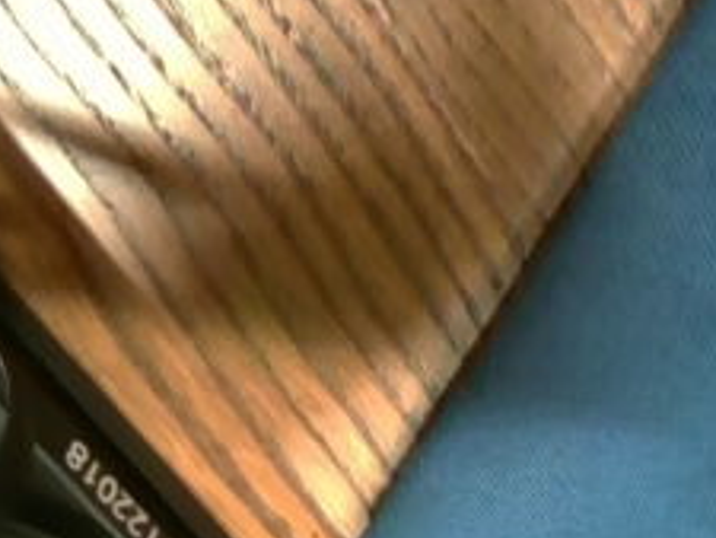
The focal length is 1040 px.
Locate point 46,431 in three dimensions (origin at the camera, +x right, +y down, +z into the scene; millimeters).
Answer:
(-52, 27, 170)

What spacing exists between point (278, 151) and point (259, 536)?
8.3cm

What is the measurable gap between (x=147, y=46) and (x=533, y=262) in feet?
0.229

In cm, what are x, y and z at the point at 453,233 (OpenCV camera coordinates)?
(1.5, -0.5, 16.9)

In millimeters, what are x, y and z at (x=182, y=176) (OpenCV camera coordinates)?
(-29, -15, 173)

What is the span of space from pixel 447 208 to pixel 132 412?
75 mm

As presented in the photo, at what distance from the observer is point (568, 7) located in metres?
0.151

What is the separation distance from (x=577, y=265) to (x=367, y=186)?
36 millimetres

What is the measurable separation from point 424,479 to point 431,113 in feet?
0.216

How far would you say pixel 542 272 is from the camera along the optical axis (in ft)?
0.550

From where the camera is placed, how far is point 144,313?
18.7 centimetres

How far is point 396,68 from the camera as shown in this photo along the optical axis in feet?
0.523

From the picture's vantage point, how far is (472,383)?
7.02 inches

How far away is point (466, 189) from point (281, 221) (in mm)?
31

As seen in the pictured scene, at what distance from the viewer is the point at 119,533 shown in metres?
0.174

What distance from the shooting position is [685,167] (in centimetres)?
15.6

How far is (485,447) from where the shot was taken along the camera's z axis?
0.591 ft

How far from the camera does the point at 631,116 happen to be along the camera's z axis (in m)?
0.155
